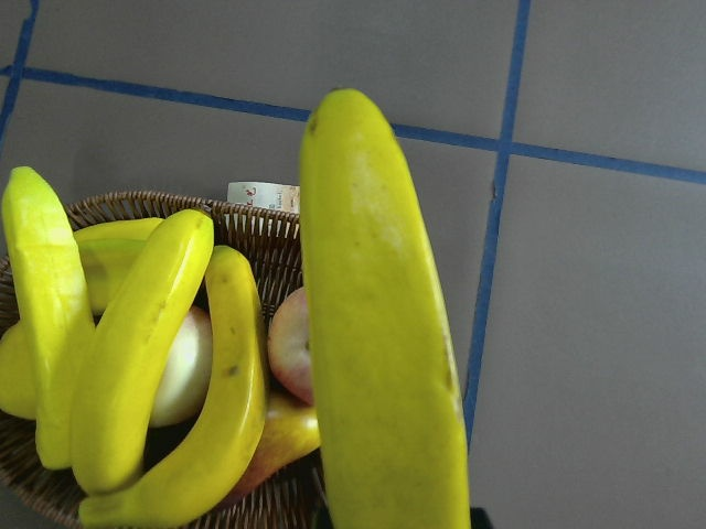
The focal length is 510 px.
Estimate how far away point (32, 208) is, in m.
0.299
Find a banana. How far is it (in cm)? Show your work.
Pixel: (386, 382)
Opposite edges: (310, 319), (443, 303)
Span in the image = √((443 - 310)² + (319 - 303)²) = 134 px
True span ≈ 3.4 cm
Depth = focal length × true span / span in the image = 510 × 3.4 / 134 = 12.9 cm
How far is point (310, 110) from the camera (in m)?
0.416
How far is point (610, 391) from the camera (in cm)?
39.7
